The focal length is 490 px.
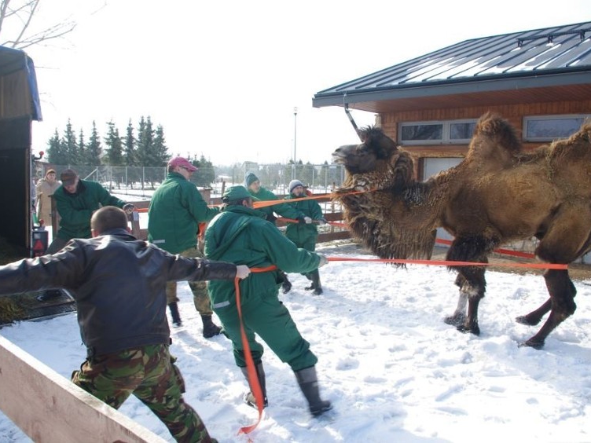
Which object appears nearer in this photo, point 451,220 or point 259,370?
point 259,370

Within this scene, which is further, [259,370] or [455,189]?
[455,189]

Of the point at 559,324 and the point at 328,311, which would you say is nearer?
the point at 559,324

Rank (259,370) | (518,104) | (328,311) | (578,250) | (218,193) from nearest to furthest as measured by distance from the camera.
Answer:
(259,370)
(578,250)
(328,311)
(518,104)
(218,193)

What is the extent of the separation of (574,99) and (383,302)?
18.3 feet

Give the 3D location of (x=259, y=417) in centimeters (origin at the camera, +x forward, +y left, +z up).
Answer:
(317, 23, -127)

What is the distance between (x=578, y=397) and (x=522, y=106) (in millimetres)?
7117

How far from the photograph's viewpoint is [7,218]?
23.2 ft

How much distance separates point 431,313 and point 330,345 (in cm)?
181

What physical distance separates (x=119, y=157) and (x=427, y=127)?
1654 inches

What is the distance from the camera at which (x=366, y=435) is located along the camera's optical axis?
11.0 feet

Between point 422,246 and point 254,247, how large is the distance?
8.44ft

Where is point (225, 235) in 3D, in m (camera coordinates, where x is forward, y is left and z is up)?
(3.54, 0.50, -0.10)

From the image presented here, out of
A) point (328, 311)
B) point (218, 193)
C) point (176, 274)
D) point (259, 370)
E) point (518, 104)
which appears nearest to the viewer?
point (176, 274)

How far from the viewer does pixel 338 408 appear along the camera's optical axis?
3757mm

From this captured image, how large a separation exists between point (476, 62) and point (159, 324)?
876 cm

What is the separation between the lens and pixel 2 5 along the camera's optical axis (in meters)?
17.1

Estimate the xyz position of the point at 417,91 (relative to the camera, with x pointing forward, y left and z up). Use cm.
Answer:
(878, -220, 235)

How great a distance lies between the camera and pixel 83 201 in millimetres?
6124

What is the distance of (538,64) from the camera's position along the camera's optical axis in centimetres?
803

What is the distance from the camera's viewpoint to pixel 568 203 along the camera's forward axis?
4.97 meters

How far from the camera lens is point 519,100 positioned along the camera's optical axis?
9.38m

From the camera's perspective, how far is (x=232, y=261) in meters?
3.48
